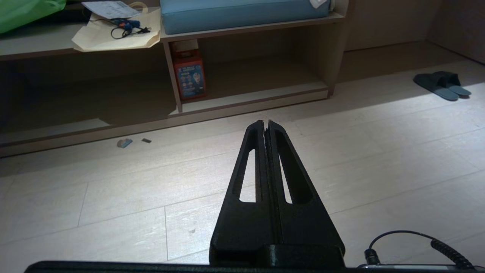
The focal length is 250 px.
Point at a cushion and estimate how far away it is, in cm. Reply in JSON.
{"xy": [189, 15], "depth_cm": 93.3}
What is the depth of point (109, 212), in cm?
84.6
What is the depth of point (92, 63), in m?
1.35
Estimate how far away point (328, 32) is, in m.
1.23
